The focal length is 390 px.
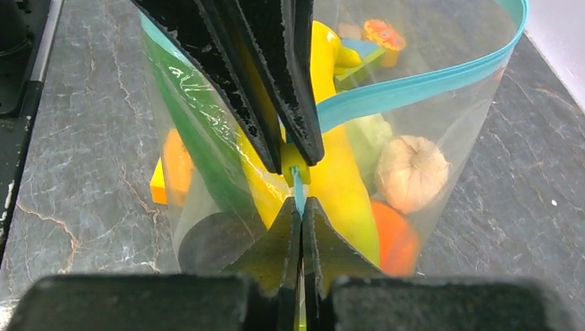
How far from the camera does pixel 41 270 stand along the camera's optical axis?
1.000ft

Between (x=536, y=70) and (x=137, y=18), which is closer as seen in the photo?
(x=137, y=18)

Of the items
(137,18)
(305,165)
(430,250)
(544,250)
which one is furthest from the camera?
(137,18)

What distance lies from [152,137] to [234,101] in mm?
316

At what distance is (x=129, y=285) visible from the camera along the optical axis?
0.04 m

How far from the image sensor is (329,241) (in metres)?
0.10

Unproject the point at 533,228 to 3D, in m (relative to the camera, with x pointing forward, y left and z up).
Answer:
(0.414, -0.266, -0.070)

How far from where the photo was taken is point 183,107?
0.559 feet

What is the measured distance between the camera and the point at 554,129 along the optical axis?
51.6cm

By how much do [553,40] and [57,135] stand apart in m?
0.73

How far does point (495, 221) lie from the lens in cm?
41.0

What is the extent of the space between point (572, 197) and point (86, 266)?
0.52 metres

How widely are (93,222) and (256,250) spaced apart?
0.29m

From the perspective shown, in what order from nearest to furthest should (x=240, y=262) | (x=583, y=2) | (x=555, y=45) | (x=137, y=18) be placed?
(x=240, y=262), (x=137, y=18), (x=583, y=2), (x=555, y=45)

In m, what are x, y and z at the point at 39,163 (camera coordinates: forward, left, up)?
(0.354, 0.227, 0.002)

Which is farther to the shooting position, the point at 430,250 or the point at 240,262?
the point at 430,250

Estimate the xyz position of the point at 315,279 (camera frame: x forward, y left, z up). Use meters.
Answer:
(0.074, -0.004, -0.022)

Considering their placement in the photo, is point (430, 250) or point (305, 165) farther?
point (430, 250)

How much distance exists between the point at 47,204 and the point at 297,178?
0.976ft

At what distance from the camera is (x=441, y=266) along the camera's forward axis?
0.37 metres

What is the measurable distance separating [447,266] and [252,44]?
0.35 metres

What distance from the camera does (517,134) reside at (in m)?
0.49

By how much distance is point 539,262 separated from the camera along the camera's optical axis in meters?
0.39
